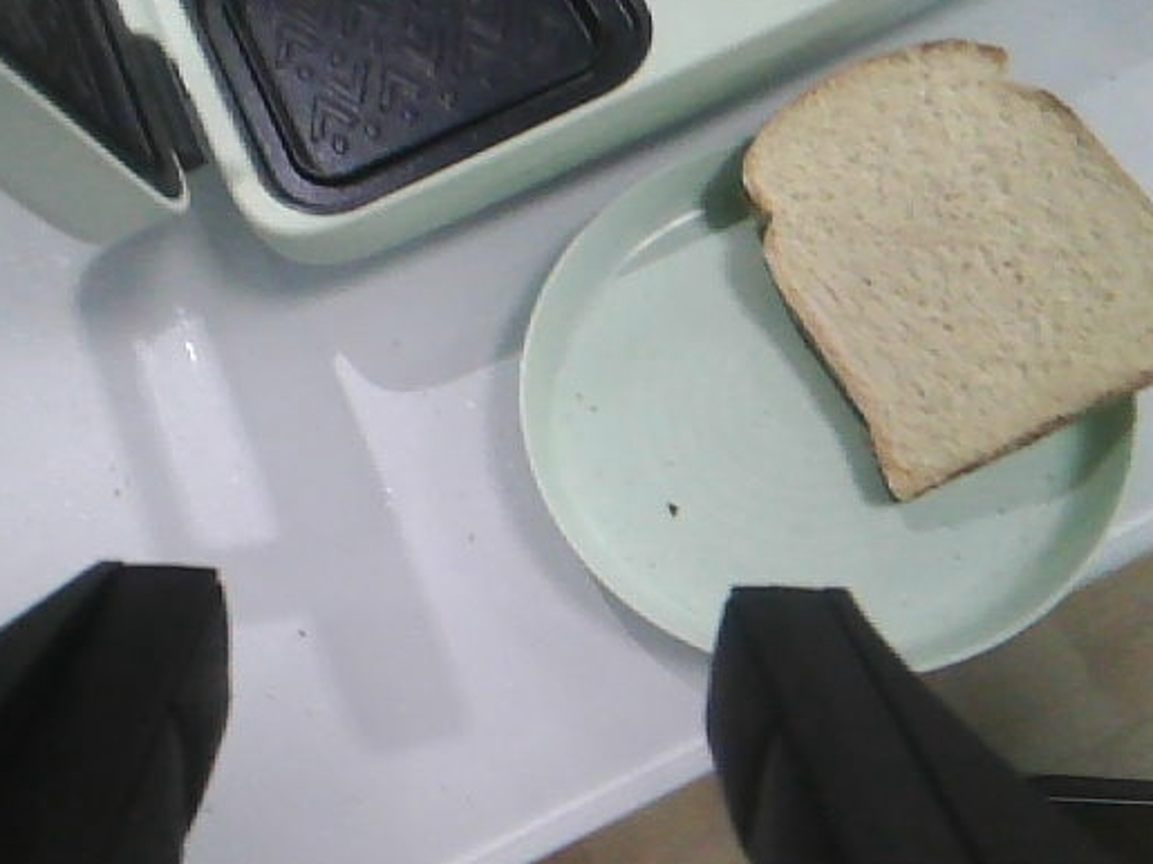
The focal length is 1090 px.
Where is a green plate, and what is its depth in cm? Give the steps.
Location: (704, 462)
Edge pixels: (544, 287), (1043, 608)
Apparent size = sqrt((1043 - 544)**2 + (608 - 287)**2) = 593 px
Actual size ~ 17.8 cm
Depth = focal length * actual size / apparent size = 1090 * 17.8 / 593 = 32.7 cm
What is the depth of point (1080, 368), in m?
0.329
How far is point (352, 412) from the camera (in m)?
0.384
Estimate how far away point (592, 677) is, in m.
0.342
